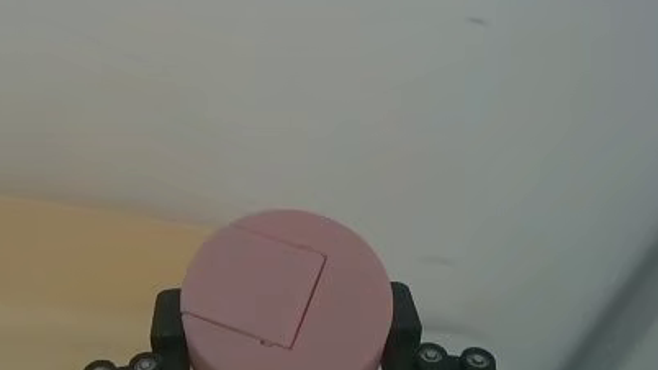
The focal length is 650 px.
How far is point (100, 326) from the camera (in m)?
0.371
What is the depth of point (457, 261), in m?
0.459
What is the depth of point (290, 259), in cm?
16.3
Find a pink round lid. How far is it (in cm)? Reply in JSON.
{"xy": [285, 292], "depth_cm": 15.8}
